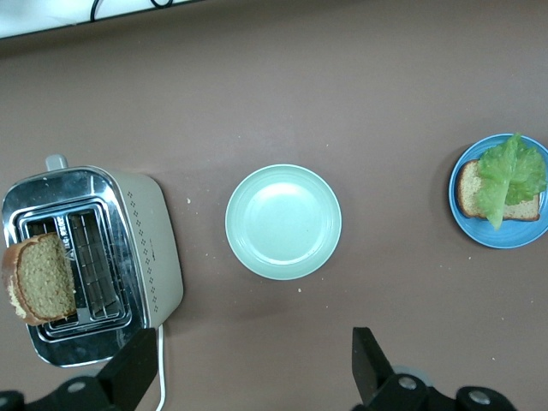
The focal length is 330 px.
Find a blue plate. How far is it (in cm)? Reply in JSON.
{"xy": [282, 222], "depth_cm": 58.3}
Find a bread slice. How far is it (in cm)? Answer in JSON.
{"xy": [37, 273], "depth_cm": 38.9}
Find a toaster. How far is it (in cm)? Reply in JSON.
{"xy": [109, 217], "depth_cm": 40.7}
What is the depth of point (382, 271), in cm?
59.3
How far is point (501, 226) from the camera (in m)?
0.581
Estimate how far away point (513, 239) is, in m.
0.576
